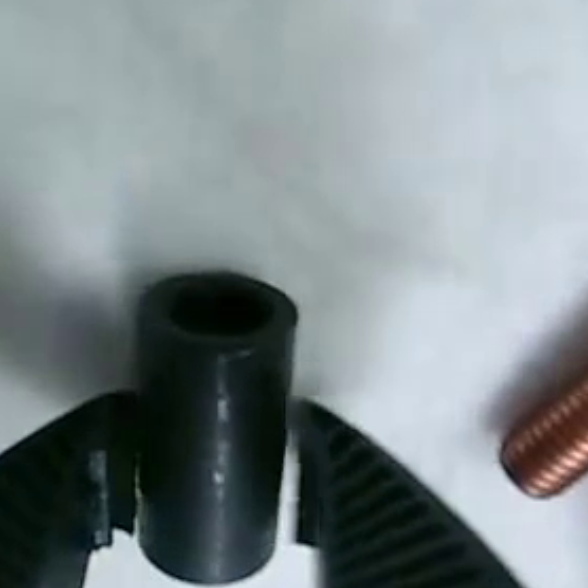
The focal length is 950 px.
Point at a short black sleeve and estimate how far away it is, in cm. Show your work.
Location: (218, 390)
Endpoints: (139, 426), (289, 430)
Span in the image = √((289 - 139)² + (430 - 426)²) = 150 px
True span ≈ 1.9 cm
Distance = focal length × true span / span in the image = 950 × 1.9 / 150 = 12.0 cm
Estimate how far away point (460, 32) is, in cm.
9.7
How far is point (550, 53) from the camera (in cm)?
9.7
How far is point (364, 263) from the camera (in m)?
0.110
